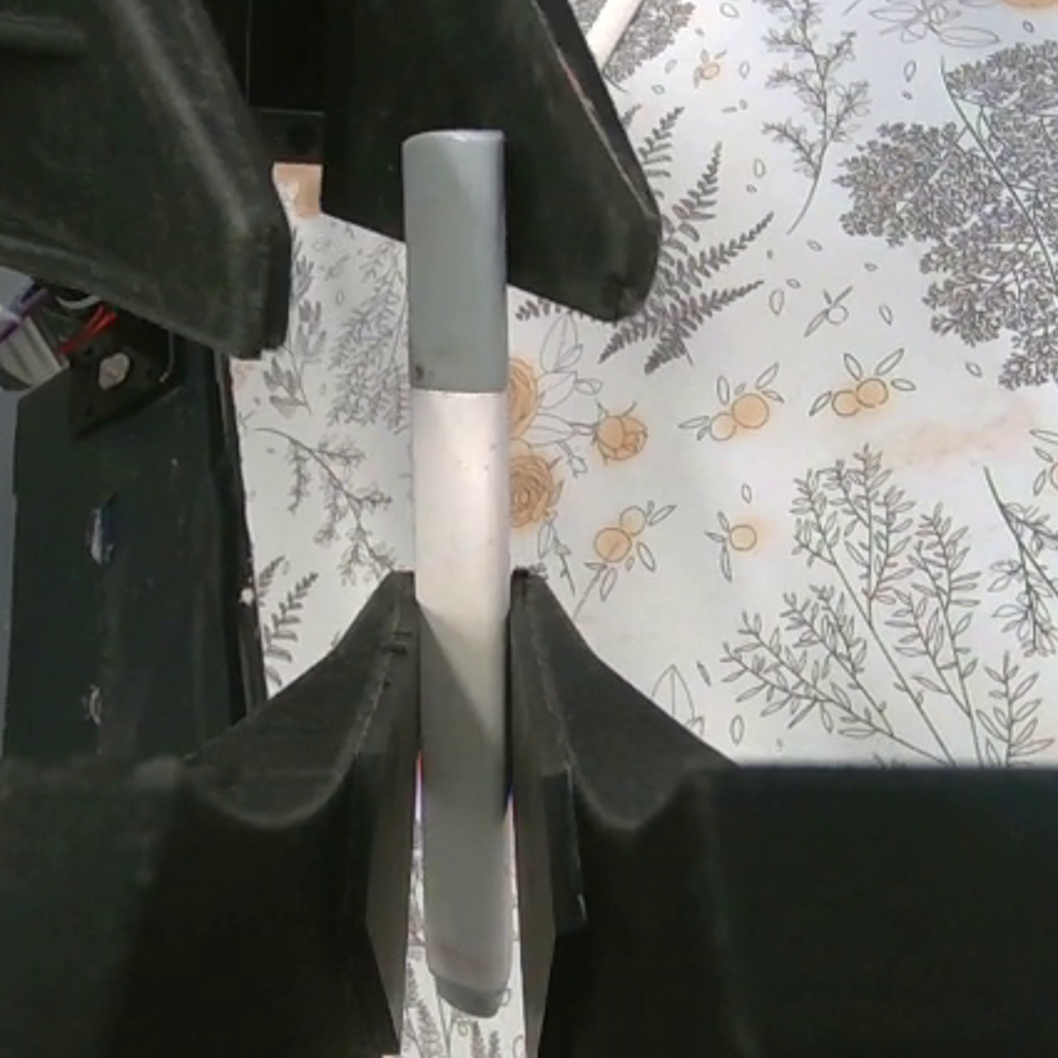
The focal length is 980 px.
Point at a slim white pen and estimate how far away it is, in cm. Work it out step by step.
Pixel: (454, 180)
Edges: (414, 575), (509, 572)
Span in the image = √((509 − 414)² + (575 − 572)²) = 95 px
Real span ≈ 1.2 cm
Distance from the camera = focal length × real span ÷ span in the image = 980 × 1.2 ÷ 95 = 12.4 cm
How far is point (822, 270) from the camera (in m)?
0.320
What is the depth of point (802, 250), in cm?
32.7
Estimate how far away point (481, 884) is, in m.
0.129
